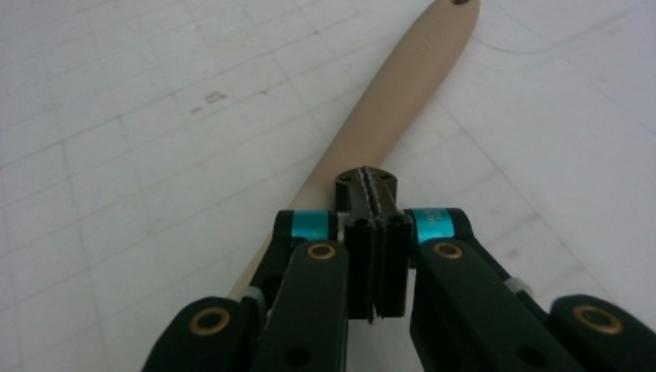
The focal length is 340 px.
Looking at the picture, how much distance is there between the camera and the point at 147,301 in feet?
0.350

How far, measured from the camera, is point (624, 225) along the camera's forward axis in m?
0.109

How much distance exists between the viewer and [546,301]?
9.9cm

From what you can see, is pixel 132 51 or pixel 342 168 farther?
pixel 132 51

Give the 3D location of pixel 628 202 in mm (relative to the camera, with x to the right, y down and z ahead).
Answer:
(101, 6, 112)

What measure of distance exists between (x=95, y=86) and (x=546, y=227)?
0.188m

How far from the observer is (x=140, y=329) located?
0.103 meters

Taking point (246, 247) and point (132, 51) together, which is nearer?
point (246, 247)

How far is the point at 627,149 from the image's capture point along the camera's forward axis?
0.120 meters

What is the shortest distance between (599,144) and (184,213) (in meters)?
0.152

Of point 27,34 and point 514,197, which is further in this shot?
point 27,34

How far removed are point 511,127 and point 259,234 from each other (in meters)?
0.101

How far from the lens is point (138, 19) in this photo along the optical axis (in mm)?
165

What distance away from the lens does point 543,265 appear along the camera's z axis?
4.12 inches

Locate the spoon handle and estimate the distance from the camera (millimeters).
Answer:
[403, 86], 107 millimeters

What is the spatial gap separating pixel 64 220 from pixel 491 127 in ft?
0.528

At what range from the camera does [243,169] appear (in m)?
0.125

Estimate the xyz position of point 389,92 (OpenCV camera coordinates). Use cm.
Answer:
(1.9, -2.9, 10.4)
